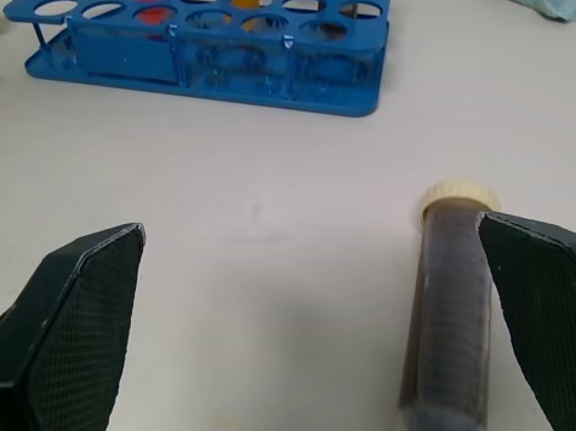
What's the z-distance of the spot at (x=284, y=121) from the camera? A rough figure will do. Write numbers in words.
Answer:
Twenty-eight centimetres
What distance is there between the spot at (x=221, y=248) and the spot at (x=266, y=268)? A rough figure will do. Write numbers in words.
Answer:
Two centimetres
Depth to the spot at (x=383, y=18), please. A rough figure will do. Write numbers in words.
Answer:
Twenty-eight centimetres
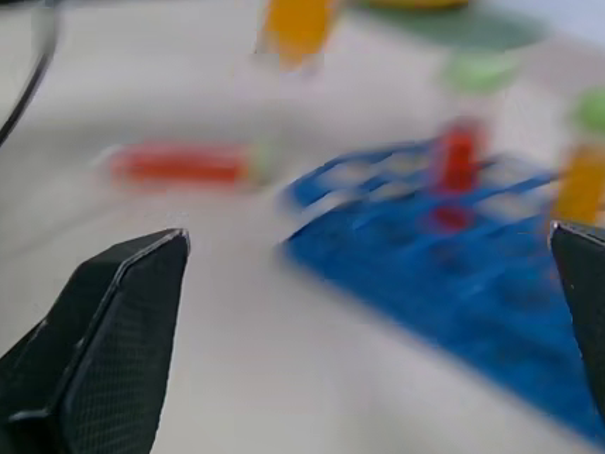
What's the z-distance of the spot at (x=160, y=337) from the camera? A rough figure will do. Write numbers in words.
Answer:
Eight centimetres
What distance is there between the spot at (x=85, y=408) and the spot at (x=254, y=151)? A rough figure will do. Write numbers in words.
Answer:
Thirty-two centimetres
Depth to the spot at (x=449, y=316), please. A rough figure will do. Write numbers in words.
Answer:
Twenty-five centimetres
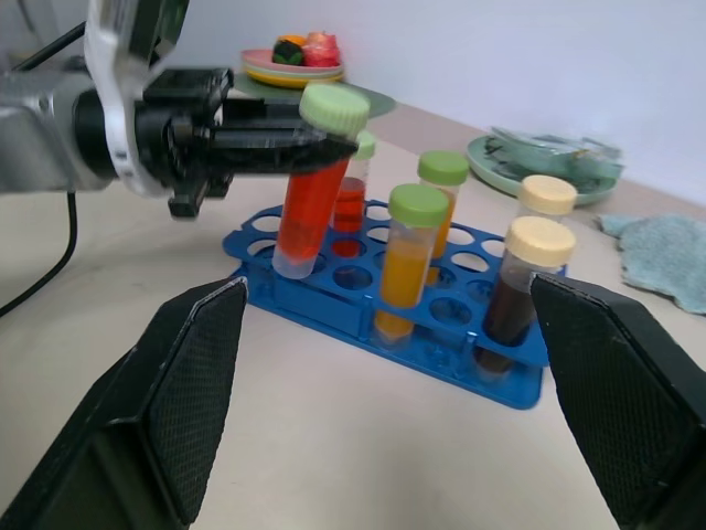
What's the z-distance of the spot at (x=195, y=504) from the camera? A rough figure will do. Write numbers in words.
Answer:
Seven centimetres
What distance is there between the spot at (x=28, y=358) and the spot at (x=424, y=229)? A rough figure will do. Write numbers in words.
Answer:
Twenty-six centimetres
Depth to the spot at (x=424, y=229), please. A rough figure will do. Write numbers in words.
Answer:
Twenty-four centimetres
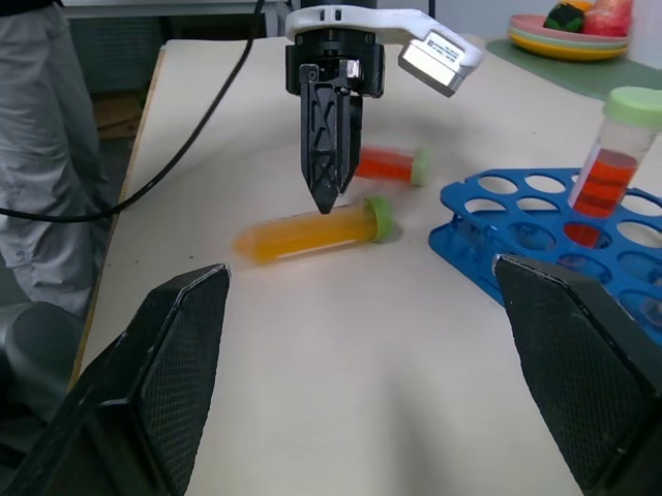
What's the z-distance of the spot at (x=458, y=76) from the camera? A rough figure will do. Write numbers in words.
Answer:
Twenty-three centimetres
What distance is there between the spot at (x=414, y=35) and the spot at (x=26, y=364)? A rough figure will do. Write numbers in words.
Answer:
Forty centimetres
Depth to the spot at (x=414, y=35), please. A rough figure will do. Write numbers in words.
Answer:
Twenty-three centimetres
